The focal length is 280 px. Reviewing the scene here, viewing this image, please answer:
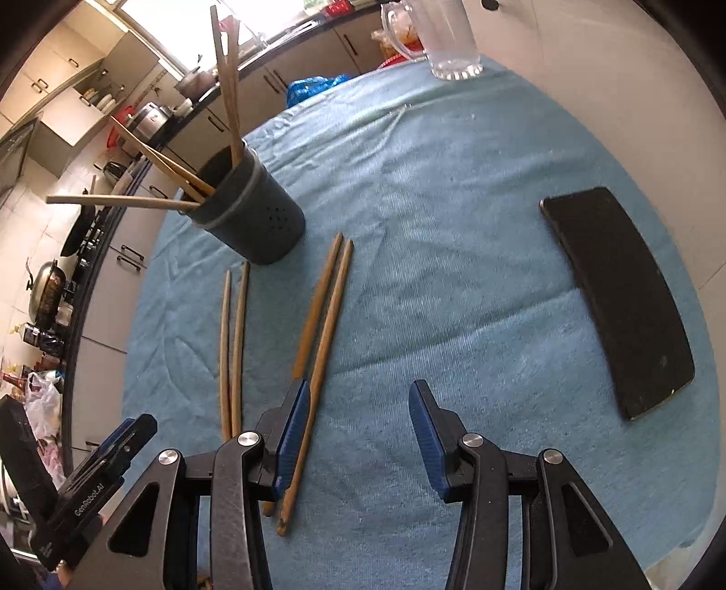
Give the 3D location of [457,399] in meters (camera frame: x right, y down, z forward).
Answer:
(0.058, 0.050, 0.151)

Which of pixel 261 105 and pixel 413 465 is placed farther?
pixel 261 105

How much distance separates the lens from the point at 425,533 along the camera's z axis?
12.5cm

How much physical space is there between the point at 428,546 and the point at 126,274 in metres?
1.258

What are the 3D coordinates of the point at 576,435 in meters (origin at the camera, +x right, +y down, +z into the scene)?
(0.125, 0.070, 0.110)

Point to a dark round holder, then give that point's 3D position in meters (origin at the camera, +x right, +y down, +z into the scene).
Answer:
(258, 223), at (-0.083, -0.075, 0.213)

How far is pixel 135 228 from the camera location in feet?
2.962

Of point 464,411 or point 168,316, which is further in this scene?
point 168,316

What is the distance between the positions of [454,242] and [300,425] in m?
0.160

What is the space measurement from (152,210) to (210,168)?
1.215 m

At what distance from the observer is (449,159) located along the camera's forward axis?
8.58 inches

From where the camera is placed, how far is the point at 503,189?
18.5 cm

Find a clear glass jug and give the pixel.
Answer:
[448, 41]

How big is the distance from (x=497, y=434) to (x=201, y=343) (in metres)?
0.283

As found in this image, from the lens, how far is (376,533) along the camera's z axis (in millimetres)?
135

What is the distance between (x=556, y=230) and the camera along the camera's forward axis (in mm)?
150

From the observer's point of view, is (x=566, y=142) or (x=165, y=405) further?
(x=165, y=405)

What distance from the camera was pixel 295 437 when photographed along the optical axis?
0.085 meters

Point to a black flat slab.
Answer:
(617, 295)

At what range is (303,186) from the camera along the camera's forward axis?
287 millimetres
